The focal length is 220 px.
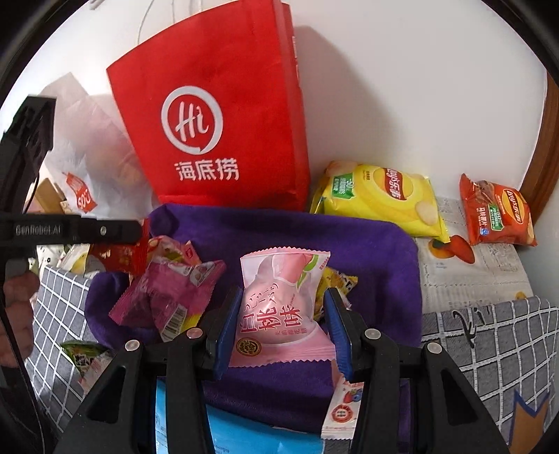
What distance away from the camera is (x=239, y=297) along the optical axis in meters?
0.105

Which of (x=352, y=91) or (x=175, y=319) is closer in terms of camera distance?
(x=175, y=319)

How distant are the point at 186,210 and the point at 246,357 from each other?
0.247m

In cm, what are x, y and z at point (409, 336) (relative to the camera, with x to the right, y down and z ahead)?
(9.5, 7.4, 13.0)

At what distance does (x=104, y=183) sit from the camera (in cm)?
24.1

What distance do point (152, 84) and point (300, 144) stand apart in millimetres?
191

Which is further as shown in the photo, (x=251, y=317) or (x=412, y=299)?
(x=412, y=299)

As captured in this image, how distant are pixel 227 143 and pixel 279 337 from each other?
0.635ft

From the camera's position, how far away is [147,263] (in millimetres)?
182

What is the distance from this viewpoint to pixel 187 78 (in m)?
0.153

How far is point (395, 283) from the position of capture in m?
0.177

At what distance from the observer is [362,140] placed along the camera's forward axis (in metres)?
0.278

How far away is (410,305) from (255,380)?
14.3 centimetres

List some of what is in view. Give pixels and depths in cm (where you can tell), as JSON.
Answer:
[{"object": "pink peach-print packet", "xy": [280, 307], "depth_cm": 9.6}, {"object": "blue packet", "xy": [245, 437]}, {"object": "grey checked cover", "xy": [489, 349]}, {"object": "magenta packet", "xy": [168, 297], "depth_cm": 15.2}]

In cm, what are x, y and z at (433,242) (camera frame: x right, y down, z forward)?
(20.0, 0.7, 23.8)

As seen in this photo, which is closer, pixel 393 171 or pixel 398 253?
pixel 398 253

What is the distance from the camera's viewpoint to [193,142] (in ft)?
0.697

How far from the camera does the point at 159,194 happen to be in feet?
0.950
